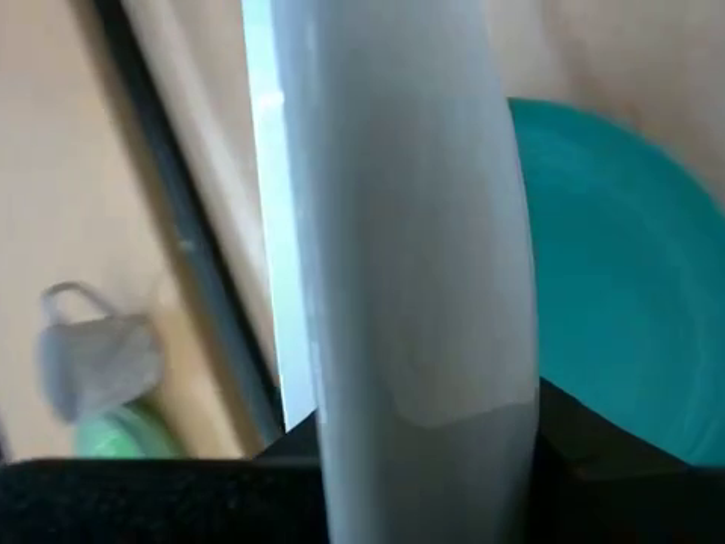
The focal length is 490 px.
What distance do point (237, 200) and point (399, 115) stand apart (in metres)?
0.376

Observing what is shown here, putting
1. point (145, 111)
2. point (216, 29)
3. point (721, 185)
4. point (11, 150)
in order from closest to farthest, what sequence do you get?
point (721, 185), point (216, 29), point (145, 111), point (11, 150)

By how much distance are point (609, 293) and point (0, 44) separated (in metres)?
0.793

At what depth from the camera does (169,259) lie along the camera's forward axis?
19.80 inches

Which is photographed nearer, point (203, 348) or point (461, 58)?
point (461, 58)

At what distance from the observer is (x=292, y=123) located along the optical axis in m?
0.060

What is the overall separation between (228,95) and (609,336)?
1.092 feet

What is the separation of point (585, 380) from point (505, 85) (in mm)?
167

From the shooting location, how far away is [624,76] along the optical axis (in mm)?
235

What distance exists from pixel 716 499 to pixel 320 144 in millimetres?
49

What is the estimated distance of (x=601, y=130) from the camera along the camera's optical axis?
219mm

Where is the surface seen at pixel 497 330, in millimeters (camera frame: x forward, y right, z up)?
(62, 17, -7)

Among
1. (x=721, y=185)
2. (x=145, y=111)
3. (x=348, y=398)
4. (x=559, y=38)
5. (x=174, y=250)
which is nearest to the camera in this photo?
(x=348, y=398)

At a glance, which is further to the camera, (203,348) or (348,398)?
(203,348)

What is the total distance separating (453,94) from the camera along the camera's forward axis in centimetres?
6.1

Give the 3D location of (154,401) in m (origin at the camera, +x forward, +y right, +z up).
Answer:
(0.560, -0.237, -0.148)

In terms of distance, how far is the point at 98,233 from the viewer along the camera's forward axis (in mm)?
575

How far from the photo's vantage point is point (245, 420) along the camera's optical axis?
0.485m

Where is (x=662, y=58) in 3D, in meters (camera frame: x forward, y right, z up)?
(0.224, 0.140, 0.100)

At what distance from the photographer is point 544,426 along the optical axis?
0.064 meters

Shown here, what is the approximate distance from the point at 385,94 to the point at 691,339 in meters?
0.230

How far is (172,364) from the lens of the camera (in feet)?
1.726

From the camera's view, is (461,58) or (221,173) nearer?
(461,58)
